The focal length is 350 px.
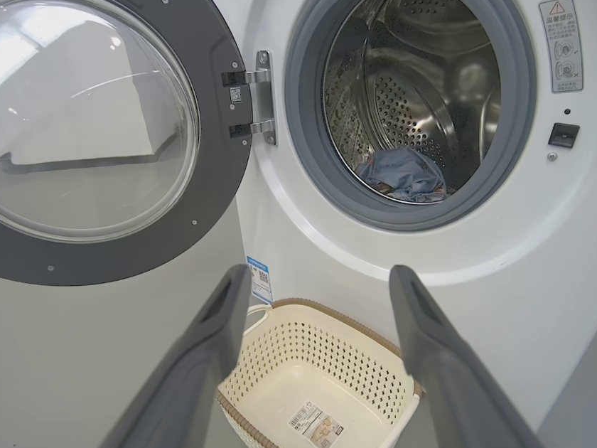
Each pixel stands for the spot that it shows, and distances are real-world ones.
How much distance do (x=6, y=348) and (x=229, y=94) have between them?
68.1 centimetres

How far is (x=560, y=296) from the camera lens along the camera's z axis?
0.36m

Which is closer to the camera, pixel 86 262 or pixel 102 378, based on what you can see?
pixel 86 262

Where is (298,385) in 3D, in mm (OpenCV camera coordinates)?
(0, 279, 603)

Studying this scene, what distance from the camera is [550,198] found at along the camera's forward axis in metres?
0.34

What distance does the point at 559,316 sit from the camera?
14.38 inches

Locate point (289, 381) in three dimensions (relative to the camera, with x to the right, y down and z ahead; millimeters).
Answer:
(-15, 275, 612)

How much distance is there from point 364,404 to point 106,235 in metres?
0.47

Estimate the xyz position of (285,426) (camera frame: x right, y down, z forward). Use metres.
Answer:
(-0.020, 0.315, 0.544)

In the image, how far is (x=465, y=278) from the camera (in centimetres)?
42.4

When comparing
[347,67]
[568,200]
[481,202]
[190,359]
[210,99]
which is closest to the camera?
[190,359]

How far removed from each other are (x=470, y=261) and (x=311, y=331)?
11.60 inches

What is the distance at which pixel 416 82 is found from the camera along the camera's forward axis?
710 millimetres

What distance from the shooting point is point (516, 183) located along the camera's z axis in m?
0.36

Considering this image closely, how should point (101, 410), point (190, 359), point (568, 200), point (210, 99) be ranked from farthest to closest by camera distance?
point (101, 410) → point (210, 99) → point (568, 200) → point (190, 359)

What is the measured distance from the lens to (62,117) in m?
0.39

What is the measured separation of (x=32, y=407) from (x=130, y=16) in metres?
0.62

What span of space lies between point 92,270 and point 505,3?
57.2 cm

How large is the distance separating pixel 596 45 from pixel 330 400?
569mm

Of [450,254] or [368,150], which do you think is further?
[368,150]

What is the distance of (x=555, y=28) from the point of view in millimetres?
285

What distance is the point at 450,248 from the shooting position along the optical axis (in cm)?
43.8

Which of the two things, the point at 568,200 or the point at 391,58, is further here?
the point at 391,58
